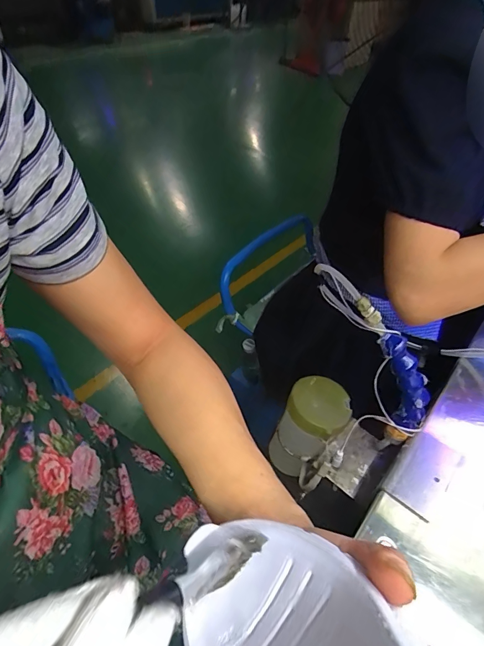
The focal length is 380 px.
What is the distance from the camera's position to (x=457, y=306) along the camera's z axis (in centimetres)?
39.3

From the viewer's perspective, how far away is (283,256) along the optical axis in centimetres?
138.9

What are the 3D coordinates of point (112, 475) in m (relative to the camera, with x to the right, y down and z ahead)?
(-0.147, 0.172, 0.431)

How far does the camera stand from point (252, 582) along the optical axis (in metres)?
0.21

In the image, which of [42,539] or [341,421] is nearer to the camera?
[42,539]

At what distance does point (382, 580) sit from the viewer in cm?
15.1

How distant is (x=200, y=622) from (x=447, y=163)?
41.4 cm

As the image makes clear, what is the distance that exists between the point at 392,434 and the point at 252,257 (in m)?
1.11

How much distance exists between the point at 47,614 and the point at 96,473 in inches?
9.13

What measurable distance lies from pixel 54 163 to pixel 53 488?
0.27 metres

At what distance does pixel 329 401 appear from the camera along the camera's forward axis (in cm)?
44.2

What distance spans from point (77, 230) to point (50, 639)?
21.8cm

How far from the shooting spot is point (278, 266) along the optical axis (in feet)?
4.67

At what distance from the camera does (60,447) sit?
36.4cm

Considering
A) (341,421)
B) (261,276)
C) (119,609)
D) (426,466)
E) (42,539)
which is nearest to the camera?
(119,609)

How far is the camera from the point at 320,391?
0.45 metres

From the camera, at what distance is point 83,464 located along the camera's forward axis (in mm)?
377

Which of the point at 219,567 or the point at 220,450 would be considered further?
the point at 220,450

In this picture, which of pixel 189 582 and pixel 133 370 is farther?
pixel 133 370

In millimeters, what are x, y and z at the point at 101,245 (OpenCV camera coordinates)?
(-100, -56, 272)

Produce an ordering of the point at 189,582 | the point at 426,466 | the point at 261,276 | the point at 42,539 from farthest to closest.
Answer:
the point at 261,276 > the point at 426,466 > the point at 42,539 > the point at 189,582

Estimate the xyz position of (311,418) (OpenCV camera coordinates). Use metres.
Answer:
(0.077, 0.106, 0.424)

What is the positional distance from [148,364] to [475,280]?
1.073 feet
